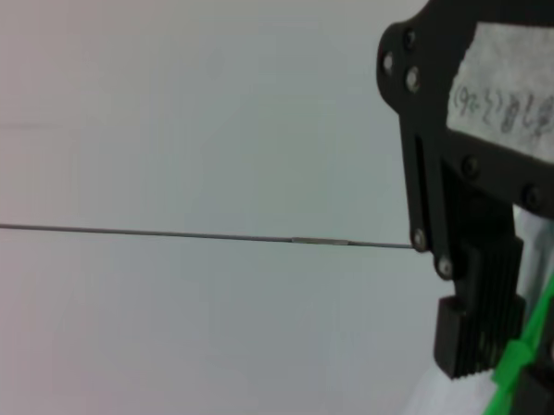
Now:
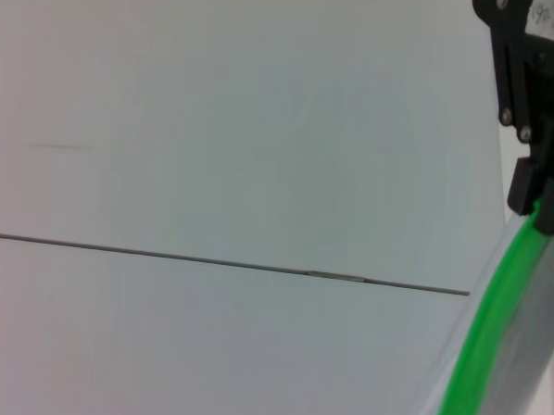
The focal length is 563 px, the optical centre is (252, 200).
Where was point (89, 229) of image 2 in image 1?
[69, 212]
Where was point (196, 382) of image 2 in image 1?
[190, 355]
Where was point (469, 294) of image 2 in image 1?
hidden
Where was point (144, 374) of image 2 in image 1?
[137, 352]
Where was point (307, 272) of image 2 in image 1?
[291, 239]
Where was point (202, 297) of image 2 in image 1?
[189, 272]
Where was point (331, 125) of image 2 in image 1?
[305, 89]
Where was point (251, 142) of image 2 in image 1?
[226, 112]
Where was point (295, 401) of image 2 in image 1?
[288, 366]
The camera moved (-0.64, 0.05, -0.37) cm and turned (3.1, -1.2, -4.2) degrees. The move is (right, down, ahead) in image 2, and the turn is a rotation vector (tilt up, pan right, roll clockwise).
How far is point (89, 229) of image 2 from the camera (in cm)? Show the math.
In image 1: (69, 212)
Lens distortion: small
Corrected for the turn = (69, 212) rotated by (-3.1, 1.2, 4.2) degrees = (80, 229)
Shift in x = 80 - 89 = -9 px, too small to triangulate
Depth: about 47.6 cm
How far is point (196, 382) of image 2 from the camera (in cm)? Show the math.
In image 1: (190, 355)
Lens distortion: small
Corrected for the turn = (190, 355) rotated by (-3.1, 1.2, 4.2) degrees = (189, 383)
Shift in x = 189 - 196 = -7 px, too small to triangulate
Depth: about 46.6 cm
